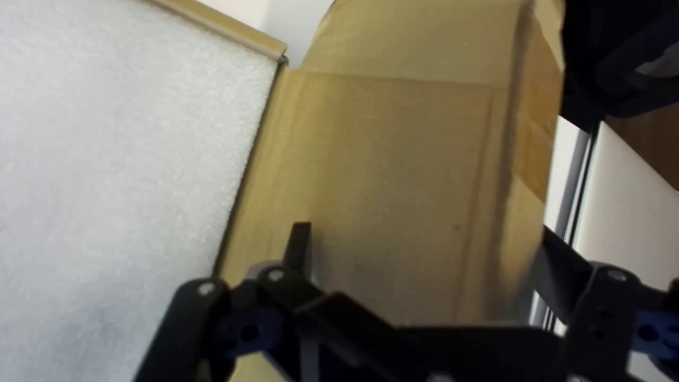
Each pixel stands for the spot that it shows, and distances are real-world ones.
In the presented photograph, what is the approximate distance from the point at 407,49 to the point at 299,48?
0.320ft

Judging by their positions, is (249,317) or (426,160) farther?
(426,160)

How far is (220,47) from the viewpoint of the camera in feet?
0.706

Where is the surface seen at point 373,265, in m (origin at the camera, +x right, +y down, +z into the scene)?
(0.011, 0.027, 0.142)

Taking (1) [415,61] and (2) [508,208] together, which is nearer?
(2) [508,208]

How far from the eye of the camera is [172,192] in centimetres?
20.0

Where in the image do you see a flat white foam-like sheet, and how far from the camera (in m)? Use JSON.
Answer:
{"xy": [122, 149], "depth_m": 0.190}

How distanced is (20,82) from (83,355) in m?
0.126

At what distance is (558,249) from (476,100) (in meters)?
0.060

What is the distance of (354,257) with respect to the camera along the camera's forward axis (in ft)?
0.483

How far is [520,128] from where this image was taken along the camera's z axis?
128 millimetres

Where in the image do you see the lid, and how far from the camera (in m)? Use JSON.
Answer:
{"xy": [393, 175], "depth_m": 0.148}

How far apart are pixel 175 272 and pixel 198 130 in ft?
0.246

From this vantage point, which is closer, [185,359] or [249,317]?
[185,359]

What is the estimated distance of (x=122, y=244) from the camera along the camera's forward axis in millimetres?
188

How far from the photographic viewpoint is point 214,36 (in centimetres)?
21.4

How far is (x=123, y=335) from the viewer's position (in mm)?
185

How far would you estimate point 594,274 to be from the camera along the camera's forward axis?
0.387 ft

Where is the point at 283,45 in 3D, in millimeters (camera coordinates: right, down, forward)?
(-35, -86, 229)
